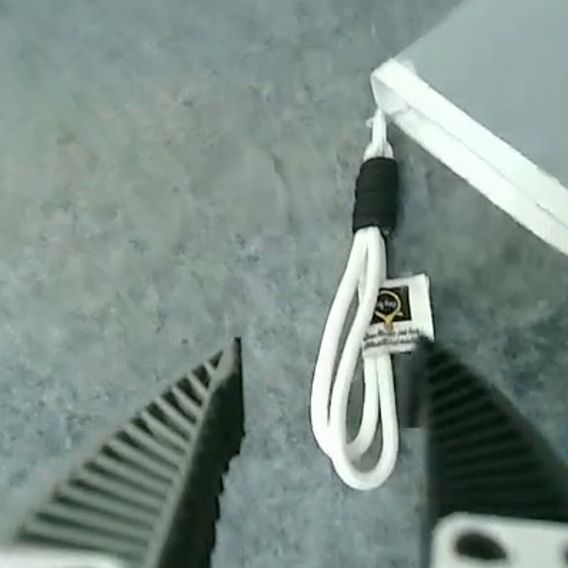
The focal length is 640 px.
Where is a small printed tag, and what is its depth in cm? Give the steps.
Position in the image: (401, 320)
Edge pixels: (392, 280), (399, 352)
Apparent size = sqrt((399 - 392)^2 + (352 - 280)^2) = 72 px
Actual size: about 2.7 cm
Distance from the camera = focal length * actual size / apparent size = 640 * 2.7 / 72 = 24.0 cm
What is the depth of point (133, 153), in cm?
28.6
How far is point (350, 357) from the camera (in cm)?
22.8
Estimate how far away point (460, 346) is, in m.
0.234
